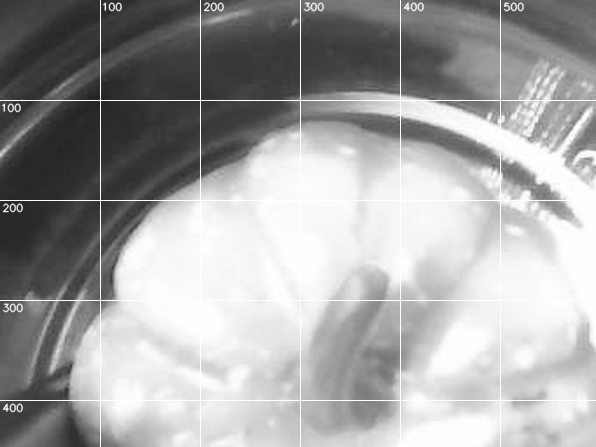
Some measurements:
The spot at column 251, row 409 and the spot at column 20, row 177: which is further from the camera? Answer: spot at column 20, row 177
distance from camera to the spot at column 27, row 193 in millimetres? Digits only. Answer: 175
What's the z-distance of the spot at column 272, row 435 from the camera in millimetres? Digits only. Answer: 105
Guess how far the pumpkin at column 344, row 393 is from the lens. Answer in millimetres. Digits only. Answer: 96
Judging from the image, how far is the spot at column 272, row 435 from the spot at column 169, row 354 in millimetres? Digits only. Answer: 17
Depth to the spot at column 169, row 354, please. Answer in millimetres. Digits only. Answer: 106
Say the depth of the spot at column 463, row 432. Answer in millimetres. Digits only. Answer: 101
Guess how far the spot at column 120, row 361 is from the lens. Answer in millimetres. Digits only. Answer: 108
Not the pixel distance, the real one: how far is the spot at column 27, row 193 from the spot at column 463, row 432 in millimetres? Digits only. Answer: 114
